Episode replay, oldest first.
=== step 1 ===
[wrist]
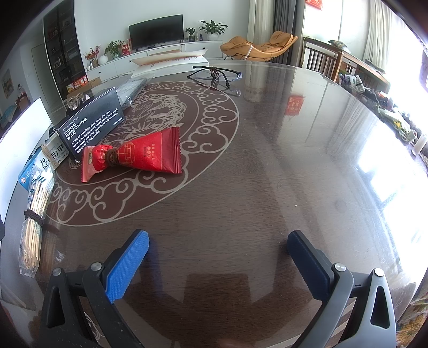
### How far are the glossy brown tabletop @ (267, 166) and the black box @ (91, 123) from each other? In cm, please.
22 centimeters

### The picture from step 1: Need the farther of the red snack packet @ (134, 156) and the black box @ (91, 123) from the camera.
the black box

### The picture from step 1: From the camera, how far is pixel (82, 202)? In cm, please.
13 centimeters

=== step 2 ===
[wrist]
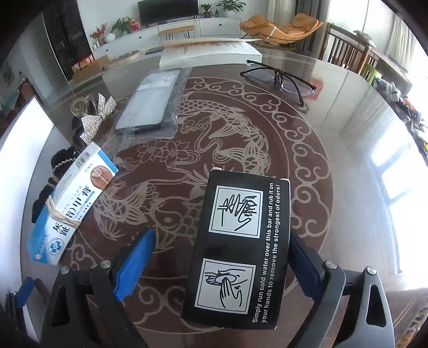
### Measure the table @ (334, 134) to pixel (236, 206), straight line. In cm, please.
19 centimeters

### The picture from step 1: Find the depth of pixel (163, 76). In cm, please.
34 centimeters

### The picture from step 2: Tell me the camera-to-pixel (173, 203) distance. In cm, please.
14 centimeters

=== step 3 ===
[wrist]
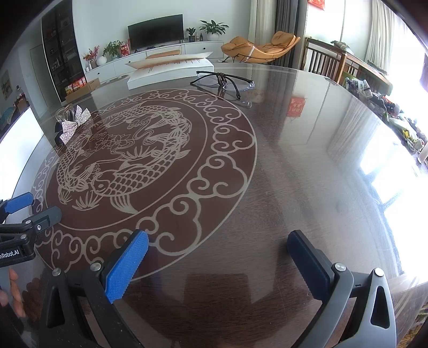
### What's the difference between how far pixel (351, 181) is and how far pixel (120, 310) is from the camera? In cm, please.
7 centimeters

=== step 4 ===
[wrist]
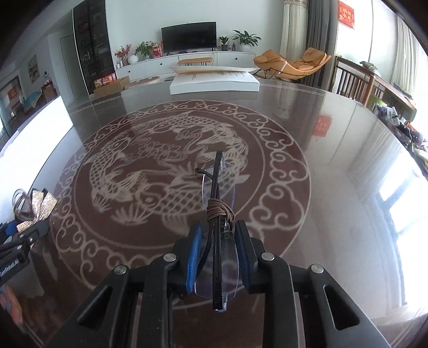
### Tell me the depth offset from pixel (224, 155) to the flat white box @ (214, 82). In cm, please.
13 centimeters

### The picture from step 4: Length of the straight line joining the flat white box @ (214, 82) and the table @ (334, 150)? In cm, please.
28 centimeters

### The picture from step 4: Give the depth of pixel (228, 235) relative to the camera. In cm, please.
12 centimeters

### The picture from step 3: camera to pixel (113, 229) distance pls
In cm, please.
12 centimeters

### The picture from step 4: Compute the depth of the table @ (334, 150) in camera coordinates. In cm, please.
20 centimeters

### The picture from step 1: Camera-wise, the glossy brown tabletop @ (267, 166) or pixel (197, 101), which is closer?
the glossy brown tabletop @ (267, 166)

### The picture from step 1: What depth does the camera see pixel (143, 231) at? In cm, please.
11 centimeters

